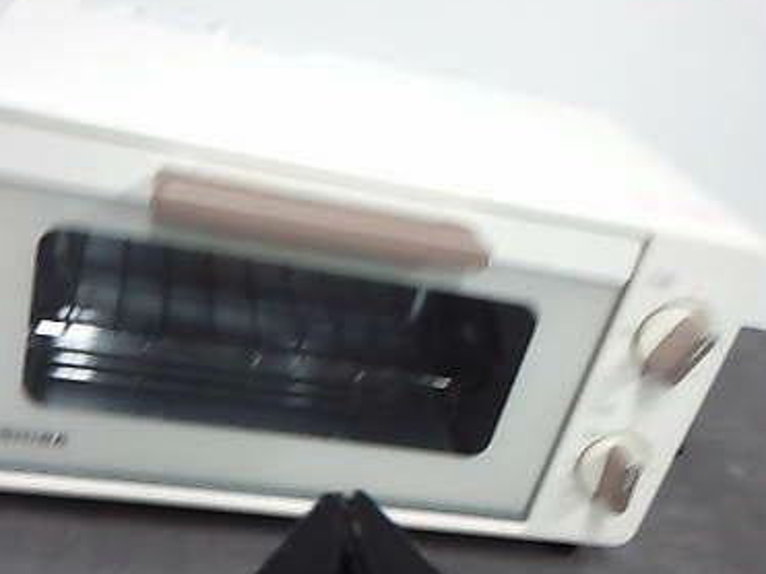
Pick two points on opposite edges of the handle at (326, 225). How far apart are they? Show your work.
Physical size ≈ 13.5 cm
Edges: (153, 193), (487, 256)
Size in the image = sqrt((487 - 153)^2 + (256 - 193)^2) = 340 px
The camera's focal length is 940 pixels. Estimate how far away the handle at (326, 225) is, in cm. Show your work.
Depth = focal length * physical size / size in the image = 940 * 13.5 / 340 = 37.3 cm
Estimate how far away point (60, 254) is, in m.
0.379
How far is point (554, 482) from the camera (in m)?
0.477
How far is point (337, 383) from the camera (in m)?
0.434
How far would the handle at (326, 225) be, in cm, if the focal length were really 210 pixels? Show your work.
Depth = focal length * physical size / size in the image = 210 * 13.5 / 340 = 8.3 cm
